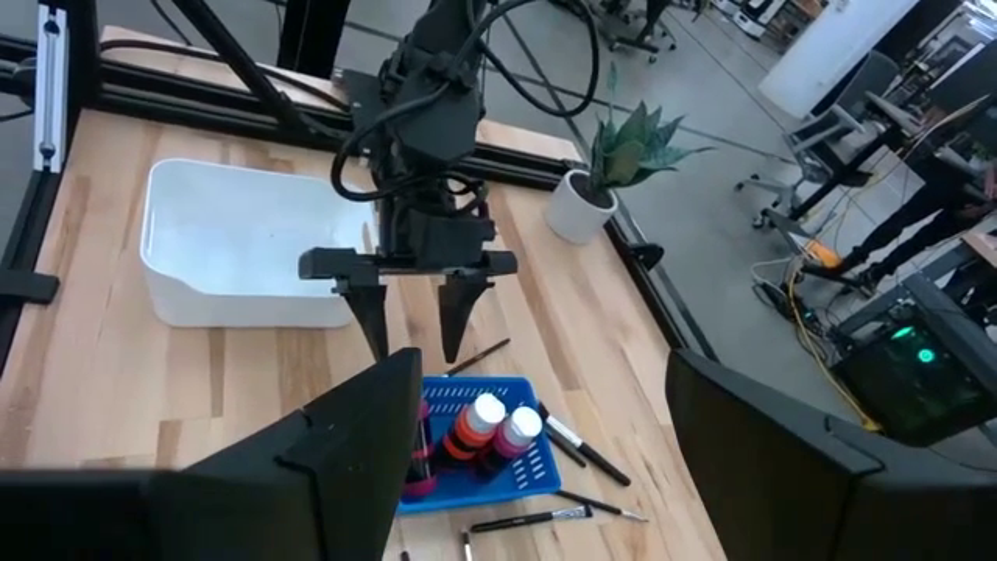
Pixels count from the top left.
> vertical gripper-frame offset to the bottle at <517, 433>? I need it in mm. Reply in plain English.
206mm down.
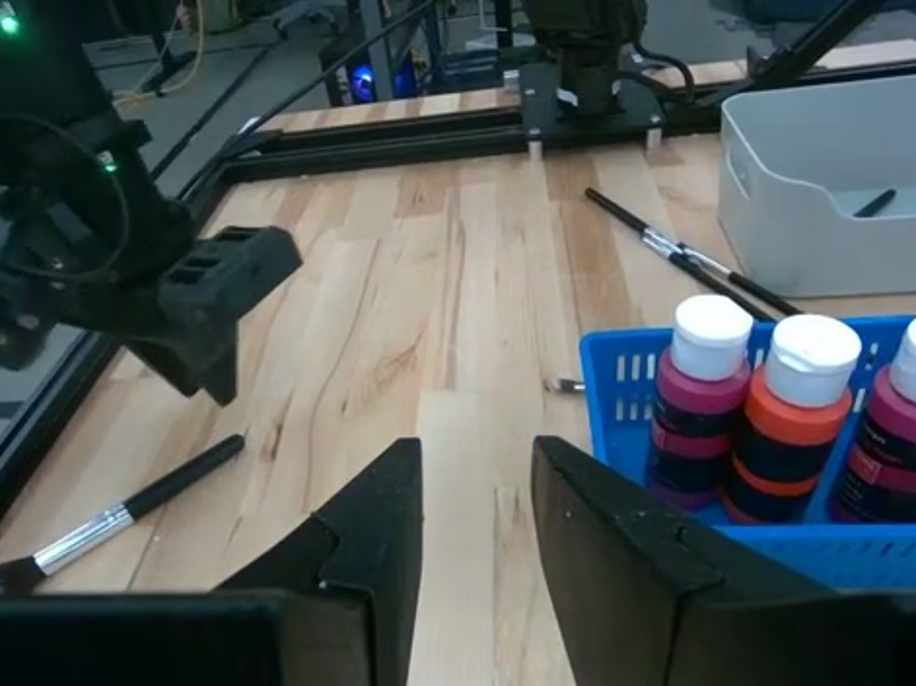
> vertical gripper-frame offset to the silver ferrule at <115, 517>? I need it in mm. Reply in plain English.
136mm down.
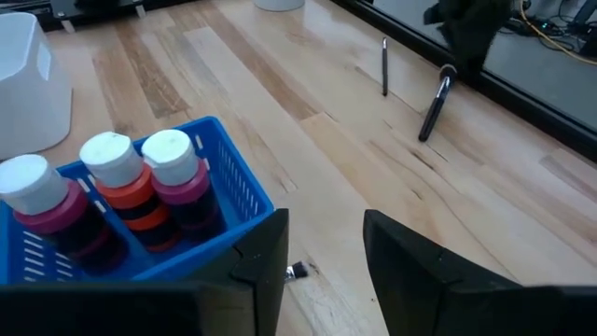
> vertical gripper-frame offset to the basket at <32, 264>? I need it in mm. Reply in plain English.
64mm down.
